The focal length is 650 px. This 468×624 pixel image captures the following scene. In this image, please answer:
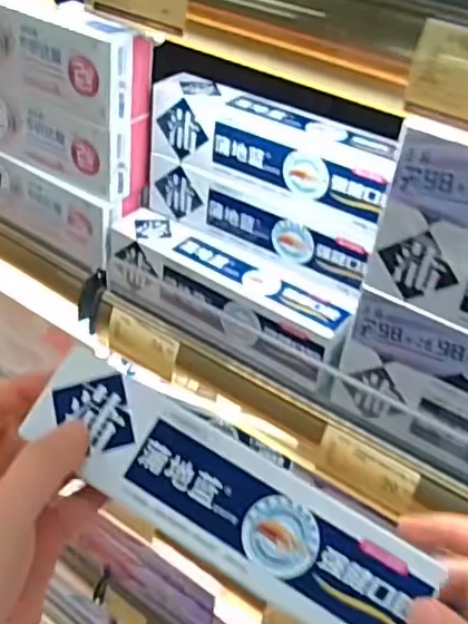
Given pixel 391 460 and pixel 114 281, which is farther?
pixel 114 281

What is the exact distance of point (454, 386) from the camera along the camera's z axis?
37.8 centimetres

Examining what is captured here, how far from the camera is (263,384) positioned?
44.6cm

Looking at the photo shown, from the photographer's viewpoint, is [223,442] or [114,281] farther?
[114,281]

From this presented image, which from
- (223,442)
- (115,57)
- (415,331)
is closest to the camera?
(223,442)

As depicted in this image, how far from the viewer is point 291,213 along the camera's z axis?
1.434 feet

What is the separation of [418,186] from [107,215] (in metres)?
0.250

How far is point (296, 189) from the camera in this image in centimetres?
42.5

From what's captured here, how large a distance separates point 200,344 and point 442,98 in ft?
0.839

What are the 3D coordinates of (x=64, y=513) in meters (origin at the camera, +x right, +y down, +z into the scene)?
(-0.083, 0.098, 0.313)

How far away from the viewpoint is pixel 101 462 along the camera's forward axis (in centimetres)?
28.8

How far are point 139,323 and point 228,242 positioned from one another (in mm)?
95

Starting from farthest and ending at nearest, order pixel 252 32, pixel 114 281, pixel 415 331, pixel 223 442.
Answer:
pixel 114 281 > pixel 415 331 > pixel 252 32 > pixel 223 442

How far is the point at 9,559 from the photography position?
25.9 cm

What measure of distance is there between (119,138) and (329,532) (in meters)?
0.308

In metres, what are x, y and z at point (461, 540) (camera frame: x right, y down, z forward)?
(0.097, 0.097, 0.280)

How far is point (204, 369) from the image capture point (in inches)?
18.87

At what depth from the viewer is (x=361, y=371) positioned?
0.410 meters

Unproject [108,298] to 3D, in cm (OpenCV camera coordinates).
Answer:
(-10.0, -1.1, 51.2)

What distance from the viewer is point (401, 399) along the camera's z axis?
0.404 meters

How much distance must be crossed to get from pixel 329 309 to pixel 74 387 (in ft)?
0.644

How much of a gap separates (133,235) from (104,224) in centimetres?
2.7

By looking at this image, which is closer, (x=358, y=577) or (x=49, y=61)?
(x=358, y=577)
